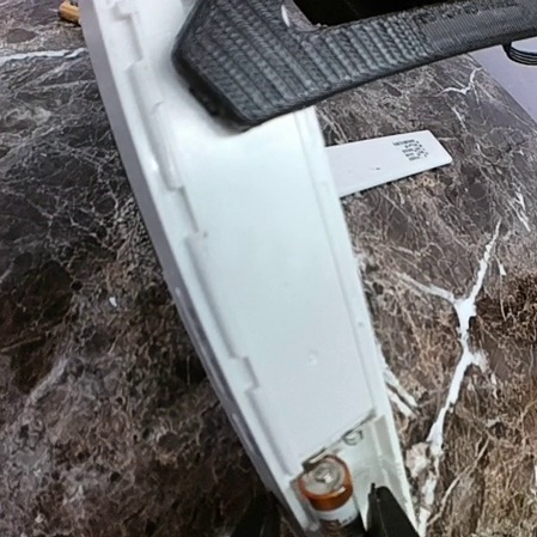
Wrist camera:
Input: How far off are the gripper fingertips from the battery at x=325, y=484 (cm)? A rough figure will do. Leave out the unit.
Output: 3
